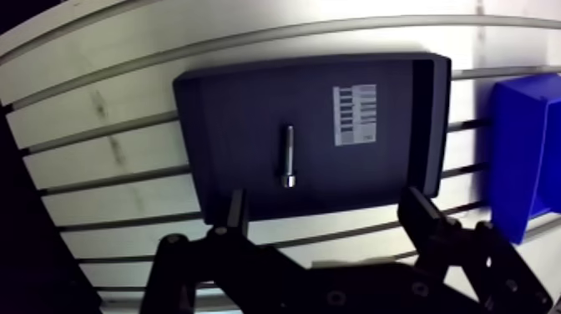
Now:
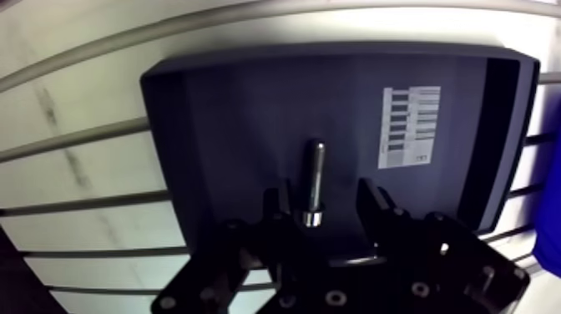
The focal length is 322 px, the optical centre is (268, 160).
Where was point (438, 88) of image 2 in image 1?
[374, 85]
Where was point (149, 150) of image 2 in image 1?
[175, 135]
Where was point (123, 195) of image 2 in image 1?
[151, 172]
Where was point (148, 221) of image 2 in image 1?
[169, 191]
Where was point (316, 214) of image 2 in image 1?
[291, 177]
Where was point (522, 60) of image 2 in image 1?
[435, 59]
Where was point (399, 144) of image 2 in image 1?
[349, 127]
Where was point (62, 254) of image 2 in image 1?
[95, 226]
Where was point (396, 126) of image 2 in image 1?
[345, 114]
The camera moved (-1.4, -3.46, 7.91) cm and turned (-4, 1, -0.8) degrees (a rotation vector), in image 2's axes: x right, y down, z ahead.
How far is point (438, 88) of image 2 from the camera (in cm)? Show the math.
Match in image 1: (374, 85)
Lens distortion: too large to triangulate
Estimated depth ~ 15.9 cm
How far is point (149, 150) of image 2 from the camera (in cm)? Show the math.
Match in image 1: (175, 135)
Lens distortion: too large to triangulate
Estimated depth ~ 18.1 cm
